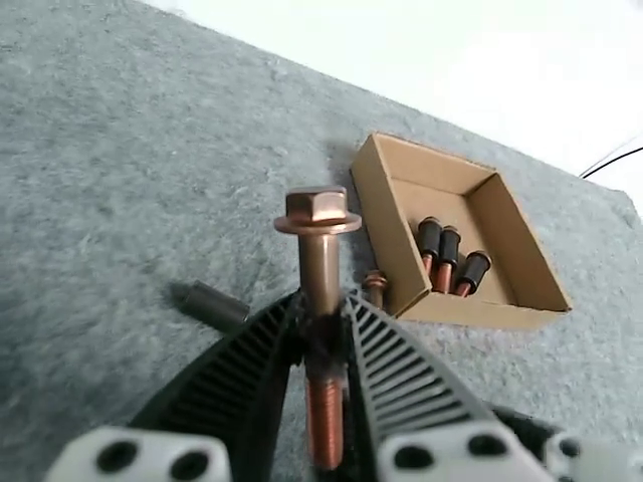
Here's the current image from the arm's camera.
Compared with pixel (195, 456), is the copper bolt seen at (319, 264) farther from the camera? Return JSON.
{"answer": true}
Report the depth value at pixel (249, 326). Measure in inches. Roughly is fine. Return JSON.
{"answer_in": 5}
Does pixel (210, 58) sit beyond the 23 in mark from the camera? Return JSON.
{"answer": false}
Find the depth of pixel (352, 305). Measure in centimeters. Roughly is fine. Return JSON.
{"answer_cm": 12}
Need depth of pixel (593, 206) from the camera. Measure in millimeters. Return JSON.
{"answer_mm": 623}
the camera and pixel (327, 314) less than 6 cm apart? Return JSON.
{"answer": false}
